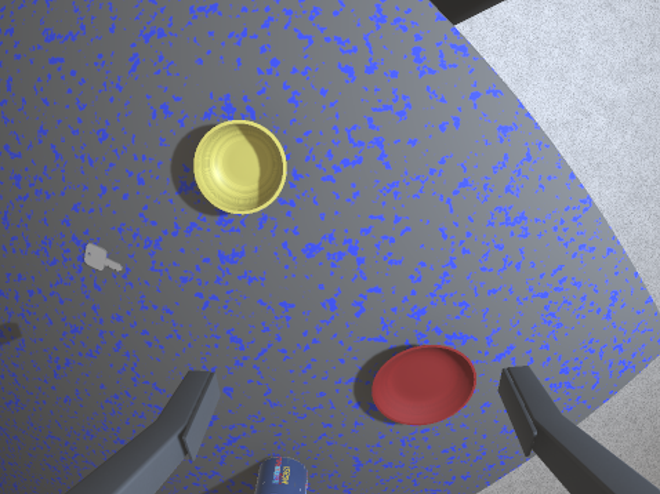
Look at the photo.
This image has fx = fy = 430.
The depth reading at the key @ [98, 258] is 42.1 centimetres.
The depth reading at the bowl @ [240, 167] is 38.2 centimetres.
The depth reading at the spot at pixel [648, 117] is 105.0 centimetres.
